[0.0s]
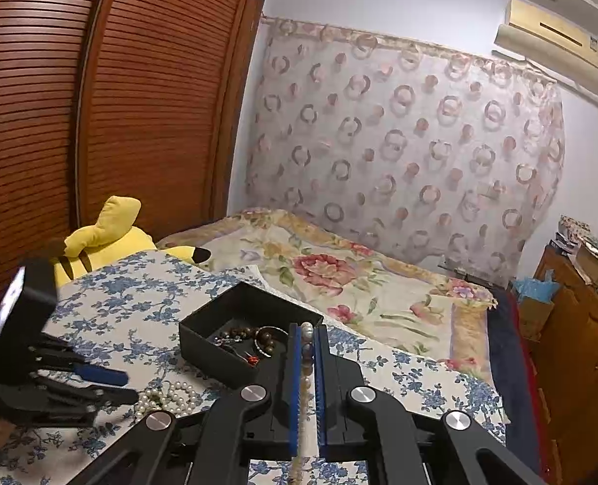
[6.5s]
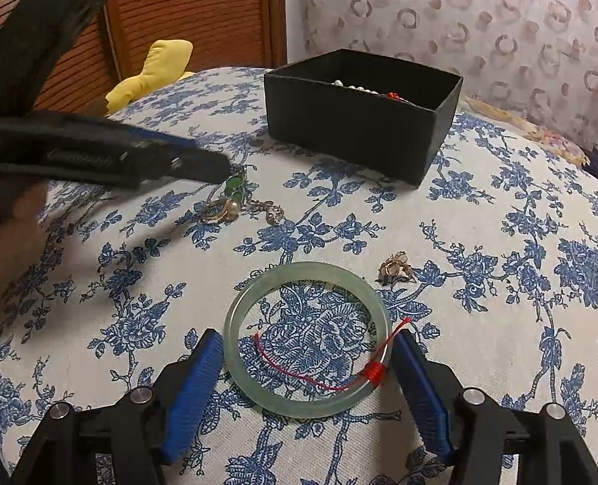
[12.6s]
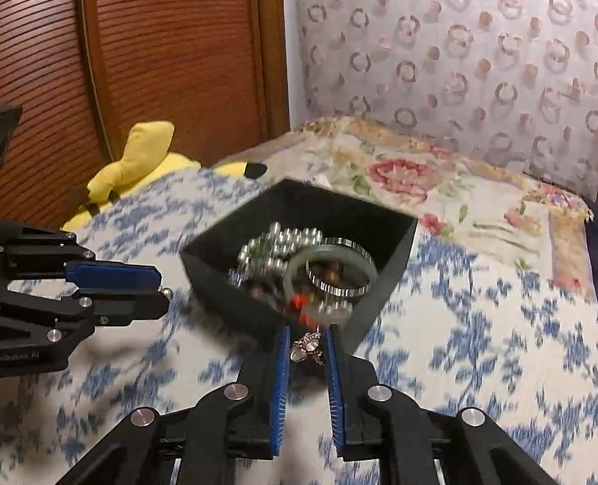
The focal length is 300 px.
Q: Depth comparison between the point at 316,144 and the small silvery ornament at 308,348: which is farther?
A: The point at 316,144
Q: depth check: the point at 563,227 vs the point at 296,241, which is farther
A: The point at 563,227
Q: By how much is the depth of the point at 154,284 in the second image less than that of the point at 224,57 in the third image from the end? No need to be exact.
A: 1.0 m
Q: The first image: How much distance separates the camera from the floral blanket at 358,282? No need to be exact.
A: ~1.2 m
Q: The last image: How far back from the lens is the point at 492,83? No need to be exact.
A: ~1.4 m
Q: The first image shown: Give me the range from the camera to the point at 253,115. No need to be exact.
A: ~2.3 m
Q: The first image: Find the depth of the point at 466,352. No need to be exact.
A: ~0.8 m
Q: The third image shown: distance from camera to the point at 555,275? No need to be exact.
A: ~0.6 m
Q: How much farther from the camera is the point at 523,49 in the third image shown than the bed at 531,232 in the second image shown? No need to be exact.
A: 1.0 m
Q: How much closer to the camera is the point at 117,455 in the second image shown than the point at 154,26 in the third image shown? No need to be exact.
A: 0.6 m
